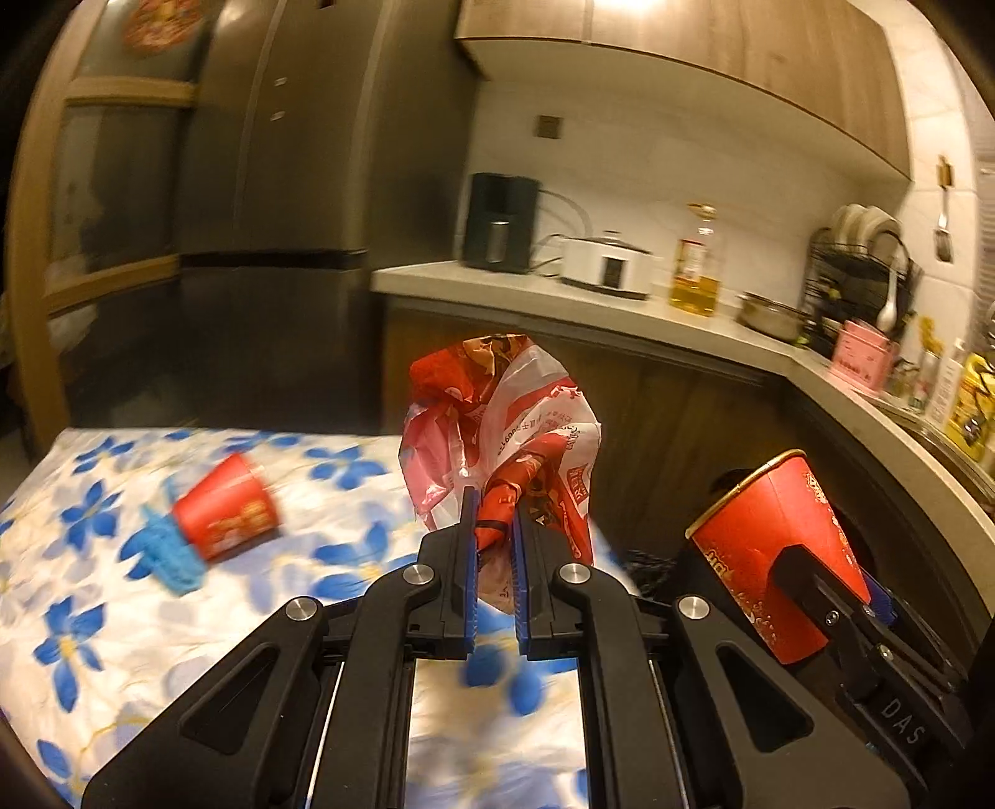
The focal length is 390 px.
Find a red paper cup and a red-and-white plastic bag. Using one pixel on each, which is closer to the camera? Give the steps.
Red paper cup: at (229, 506), depth ≈ 24.1 cm
Red-and-white plastic bag: at (499, 419), depth ≈ 12.9 cm
Compare the depths: 12.9 < 24.1
Answer: red-and-white plastic bag
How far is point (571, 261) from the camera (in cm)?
98.8
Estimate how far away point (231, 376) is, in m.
0.902
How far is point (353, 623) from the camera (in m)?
0.066
